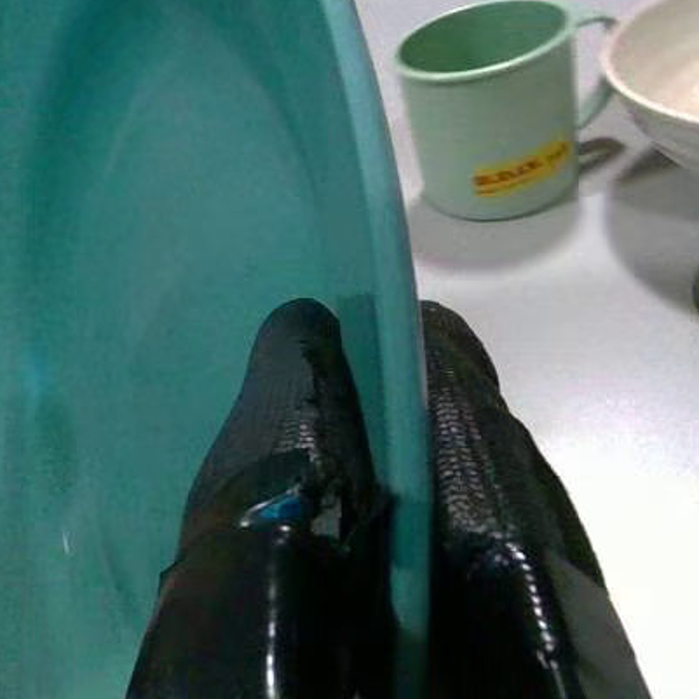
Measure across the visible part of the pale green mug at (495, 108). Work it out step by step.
Physical size: about 9.9 cm
Edge pixels: (408, 108), (602, 108)
Size in pixels = 602 - 408 = 194 px
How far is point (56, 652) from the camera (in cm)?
18.7
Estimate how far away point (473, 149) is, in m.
0.344
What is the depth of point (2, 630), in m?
0.195
